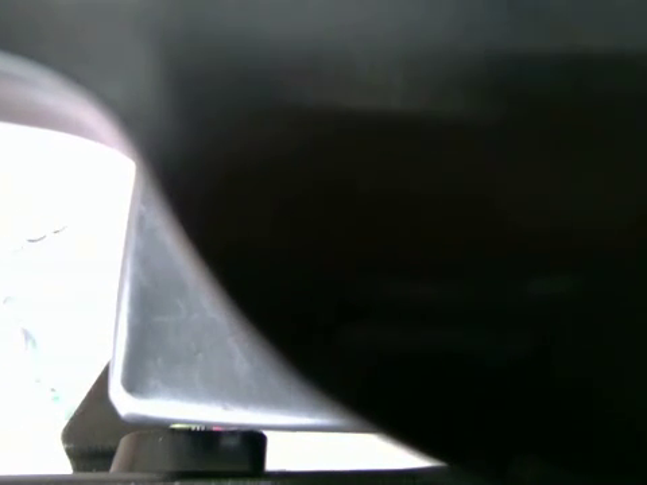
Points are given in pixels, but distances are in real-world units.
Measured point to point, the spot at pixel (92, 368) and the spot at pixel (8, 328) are 4.1 cm apart.
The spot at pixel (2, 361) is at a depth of 18.2 cm.
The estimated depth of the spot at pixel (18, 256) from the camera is 19.7 cm.
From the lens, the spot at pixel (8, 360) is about 18.3 cm away.
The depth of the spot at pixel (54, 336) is 19.0 cm.
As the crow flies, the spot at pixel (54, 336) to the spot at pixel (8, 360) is 1.9 cm.
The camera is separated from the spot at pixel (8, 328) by 18.7 cm.
